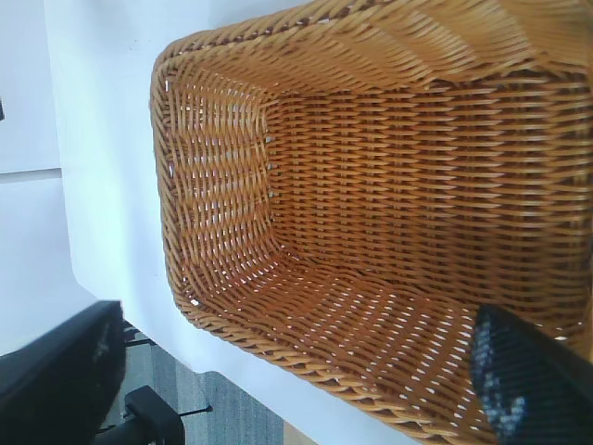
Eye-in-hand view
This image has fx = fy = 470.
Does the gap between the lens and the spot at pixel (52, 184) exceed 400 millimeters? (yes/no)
yes
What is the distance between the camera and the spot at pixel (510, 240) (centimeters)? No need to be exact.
25 centimeters, roughly.
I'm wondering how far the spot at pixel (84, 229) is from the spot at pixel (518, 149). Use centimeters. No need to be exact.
Estimated: 60 centimeters.
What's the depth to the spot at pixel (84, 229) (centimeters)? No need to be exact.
Close to 67 centimeters.
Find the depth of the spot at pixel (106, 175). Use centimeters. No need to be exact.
Approximately 59 centimeters.
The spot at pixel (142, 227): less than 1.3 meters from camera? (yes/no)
yes
